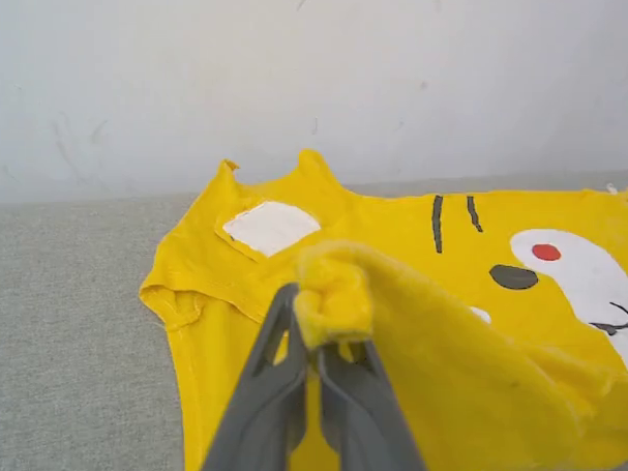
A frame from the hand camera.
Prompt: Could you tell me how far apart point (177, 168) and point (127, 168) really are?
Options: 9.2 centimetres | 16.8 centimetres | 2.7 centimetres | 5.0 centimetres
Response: 5.0 centimetres

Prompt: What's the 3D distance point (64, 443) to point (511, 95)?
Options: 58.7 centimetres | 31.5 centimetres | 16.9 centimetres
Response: 58.7 centimetres

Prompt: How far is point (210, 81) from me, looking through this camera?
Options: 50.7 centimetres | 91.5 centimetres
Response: 50.7 centimetres

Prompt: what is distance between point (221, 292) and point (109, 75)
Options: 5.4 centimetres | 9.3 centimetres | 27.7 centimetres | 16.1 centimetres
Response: 27.7 centimetres

